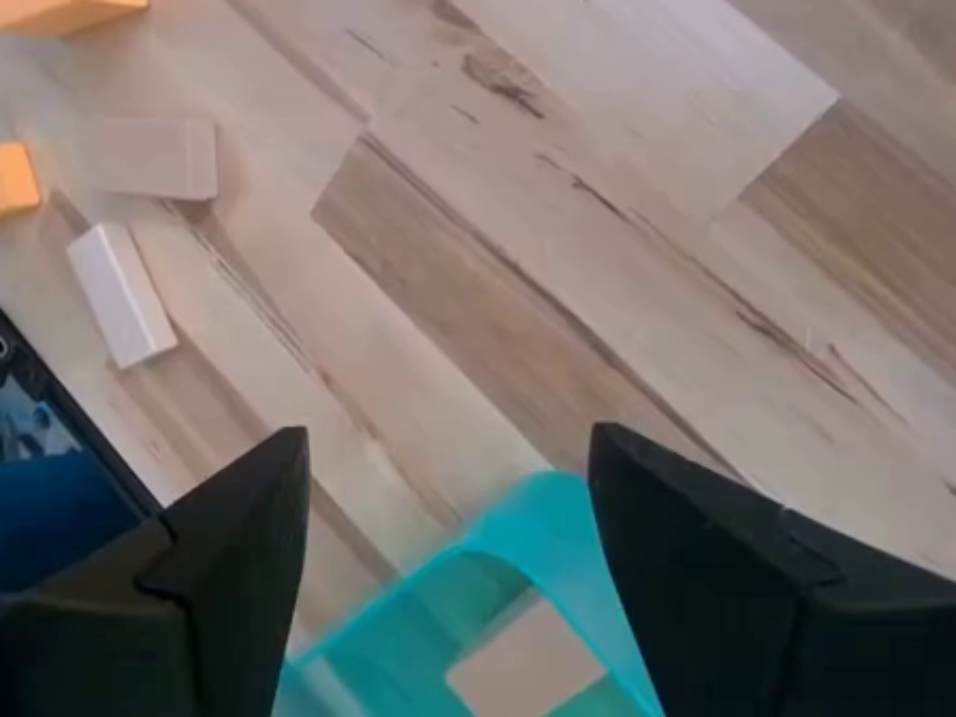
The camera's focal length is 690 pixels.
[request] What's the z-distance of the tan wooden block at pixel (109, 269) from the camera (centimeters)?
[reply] Looks like 29.9 centimeters.
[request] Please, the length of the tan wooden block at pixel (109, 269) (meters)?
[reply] It's about 0.061 meters long.
